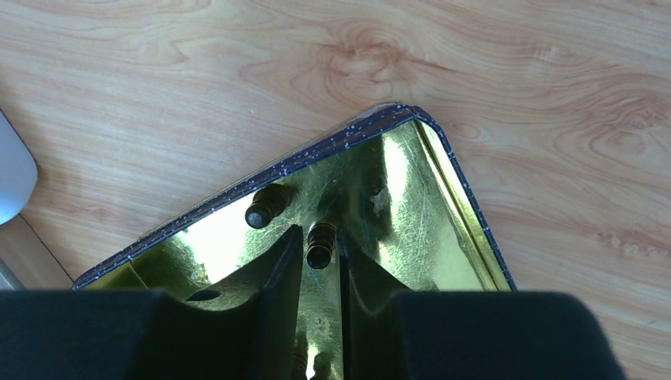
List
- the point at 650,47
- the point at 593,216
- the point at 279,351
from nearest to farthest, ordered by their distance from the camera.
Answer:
the point at 279,351
the point at 650,47
the point at 593,216

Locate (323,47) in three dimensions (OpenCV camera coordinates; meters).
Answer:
(-0.004, -0.063, 0.153)

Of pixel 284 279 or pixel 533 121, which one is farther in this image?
pixel 533 121

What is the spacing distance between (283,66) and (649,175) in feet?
0.589

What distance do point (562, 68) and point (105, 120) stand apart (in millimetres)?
217

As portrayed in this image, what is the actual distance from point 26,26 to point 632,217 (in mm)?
305

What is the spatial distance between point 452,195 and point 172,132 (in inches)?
5.51

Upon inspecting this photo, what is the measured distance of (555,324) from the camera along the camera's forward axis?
3.2cm

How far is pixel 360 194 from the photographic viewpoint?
0.542 ft

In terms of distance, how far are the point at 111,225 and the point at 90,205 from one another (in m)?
0.015

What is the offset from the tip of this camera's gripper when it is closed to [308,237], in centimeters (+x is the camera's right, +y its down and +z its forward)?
(-0.6, 0.5, 1.7)

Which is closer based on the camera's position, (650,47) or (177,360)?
(177,360)

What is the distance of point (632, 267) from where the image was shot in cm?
17.3

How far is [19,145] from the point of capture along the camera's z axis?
0.561 feet

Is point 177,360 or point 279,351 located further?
point 279,351

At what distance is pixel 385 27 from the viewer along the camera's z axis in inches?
5.85

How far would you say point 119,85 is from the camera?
0.536 ft

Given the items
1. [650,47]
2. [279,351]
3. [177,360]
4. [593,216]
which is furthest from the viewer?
[593,216]

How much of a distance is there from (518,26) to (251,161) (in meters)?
0.135

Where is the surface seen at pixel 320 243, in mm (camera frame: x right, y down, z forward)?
(-5, 25, 153)

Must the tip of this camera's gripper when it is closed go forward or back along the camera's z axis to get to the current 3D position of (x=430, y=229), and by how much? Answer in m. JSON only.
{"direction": "forward", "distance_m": 0.020}

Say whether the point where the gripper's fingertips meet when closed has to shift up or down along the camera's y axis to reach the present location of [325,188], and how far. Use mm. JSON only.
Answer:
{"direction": "up", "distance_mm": 19}

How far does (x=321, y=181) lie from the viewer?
0.538 ft

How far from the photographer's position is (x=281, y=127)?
0.539 feet

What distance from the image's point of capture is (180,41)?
156 millimetres

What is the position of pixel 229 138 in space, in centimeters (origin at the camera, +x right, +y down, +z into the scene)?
(-5.1, -2.4, 16.7)

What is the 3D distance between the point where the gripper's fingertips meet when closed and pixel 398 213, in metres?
0.043
